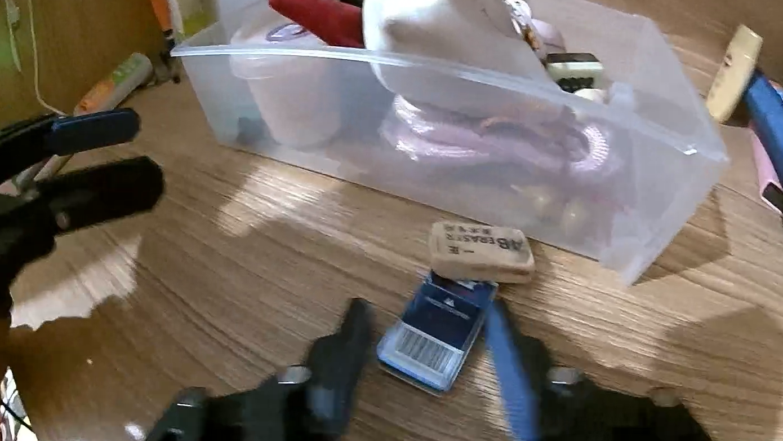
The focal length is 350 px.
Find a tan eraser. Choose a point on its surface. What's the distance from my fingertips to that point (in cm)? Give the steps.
Where the fingertips would meet: pixel (428, 320), depth ≈ 12.9 cm
Tan eraser: pixel (482, 250), depth ≈ 13.2 cm
Forward = object depth − fingertip depth = 13.2 − 12.9 = 0.3 cm
Right of the fingertips ≈ 2.1 cm
Down from the fingertips ≈ -2.7 cm
Distance = √(forward² + right² + down²) = √(0.3² + 2.1² + (-2.7)²) = 3.4 cm
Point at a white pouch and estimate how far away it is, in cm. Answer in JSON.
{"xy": [431, 18], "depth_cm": 8.8}
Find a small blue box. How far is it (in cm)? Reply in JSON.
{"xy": [437, 334], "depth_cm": 11.9}
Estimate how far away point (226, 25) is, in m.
0.17
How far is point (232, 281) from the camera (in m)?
0.14
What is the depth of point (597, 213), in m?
0.12
